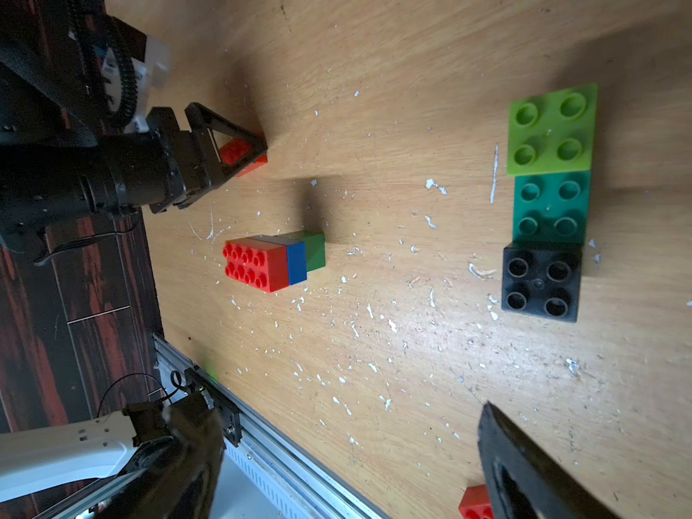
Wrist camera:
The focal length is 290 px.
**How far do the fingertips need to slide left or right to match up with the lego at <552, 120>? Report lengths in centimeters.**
Best guess: 8.7 cm to the right.

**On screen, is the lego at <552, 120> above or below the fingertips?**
The lego at <552, 120> appears above the fingertips in the 2D image.

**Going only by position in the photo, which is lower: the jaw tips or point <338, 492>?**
In the photo, point <338, 492> appears lower than the jaw tips.

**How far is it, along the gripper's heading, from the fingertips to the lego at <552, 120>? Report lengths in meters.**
That'd be 0.073 m.

